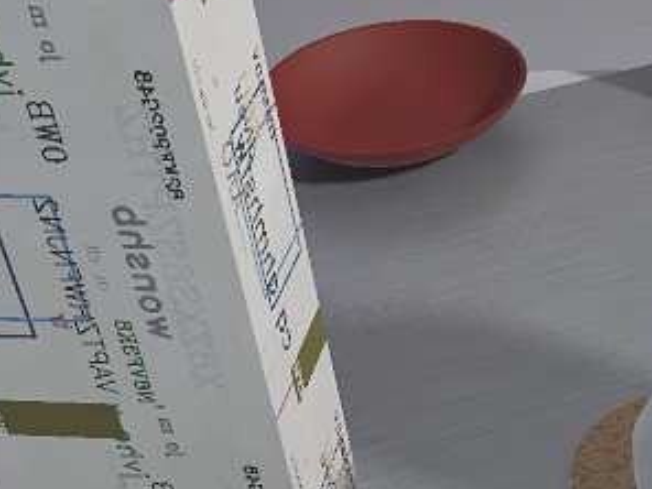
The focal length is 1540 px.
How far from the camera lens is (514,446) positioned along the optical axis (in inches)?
24.37

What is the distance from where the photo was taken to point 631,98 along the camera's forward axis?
83.5 cm

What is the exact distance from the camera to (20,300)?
1.615 feet

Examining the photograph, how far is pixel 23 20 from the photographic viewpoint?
431 millimetres

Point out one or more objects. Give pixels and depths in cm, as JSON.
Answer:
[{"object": "bowl", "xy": [395, 91], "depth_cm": 87.4}]

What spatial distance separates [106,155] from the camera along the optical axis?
0.450 m

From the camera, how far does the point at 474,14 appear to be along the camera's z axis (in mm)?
2629
